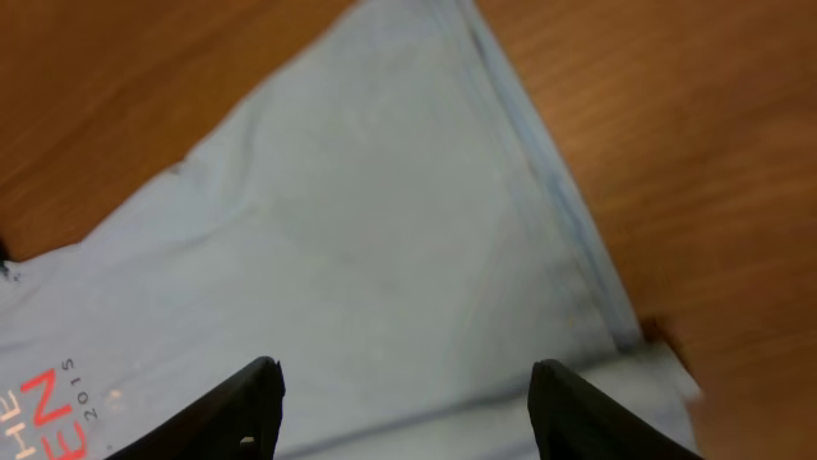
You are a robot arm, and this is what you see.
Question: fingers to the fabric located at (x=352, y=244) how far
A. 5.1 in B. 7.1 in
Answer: B

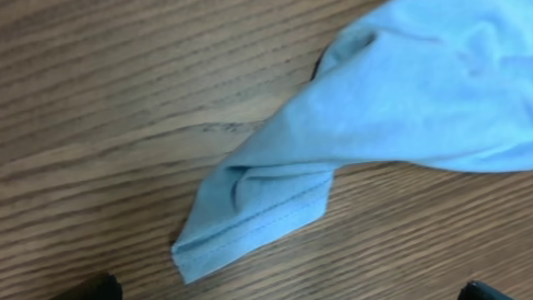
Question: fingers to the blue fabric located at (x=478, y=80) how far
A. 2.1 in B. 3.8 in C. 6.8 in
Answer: C

